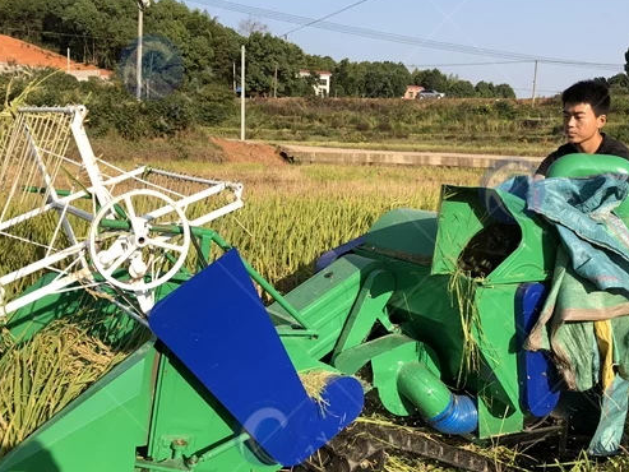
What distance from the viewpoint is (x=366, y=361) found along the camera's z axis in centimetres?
287

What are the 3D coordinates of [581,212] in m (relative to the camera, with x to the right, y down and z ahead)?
(1.14, -0.10, 2.88)

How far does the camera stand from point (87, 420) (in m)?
2.14

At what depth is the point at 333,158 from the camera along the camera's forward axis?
2580 centimetres

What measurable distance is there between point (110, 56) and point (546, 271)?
52466 mm

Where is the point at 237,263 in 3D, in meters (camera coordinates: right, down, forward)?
(-0.25, 0.09, 2.18)

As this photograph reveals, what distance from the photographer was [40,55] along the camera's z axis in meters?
50.2

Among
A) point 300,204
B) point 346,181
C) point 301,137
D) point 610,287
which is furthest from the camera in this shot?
point 301,137

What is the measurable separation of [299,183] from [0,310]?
11169 mm

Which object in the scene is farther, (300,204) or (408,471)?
(300,204)

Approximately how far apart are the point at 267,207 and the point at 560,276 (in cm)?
438

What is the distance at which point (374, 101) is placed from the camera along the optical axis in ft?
170

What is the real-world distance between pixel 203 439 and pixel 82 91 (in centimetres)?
2852

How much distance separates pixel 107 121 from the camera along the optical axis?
25444mm

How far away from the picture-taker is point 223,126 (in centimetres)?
4324

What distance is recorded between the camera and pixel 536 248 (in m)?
2.86

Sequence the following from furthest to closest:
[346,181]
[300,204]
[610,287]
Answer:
[346,181], [300,204], [610,287]

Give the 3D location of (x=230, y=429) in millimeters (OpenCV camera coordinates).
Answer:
(-297, 683, 2382)

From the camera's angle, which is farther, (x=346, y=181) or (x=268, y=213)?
(x=346, y=181)

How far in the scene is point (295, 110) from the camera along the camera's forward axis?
4870cm

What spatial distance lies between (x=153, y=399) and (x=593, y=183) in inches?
82.8

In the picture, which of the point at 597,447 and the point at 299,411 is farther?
the point at 597,447

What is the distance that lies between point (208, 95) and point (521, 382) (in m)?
44.8
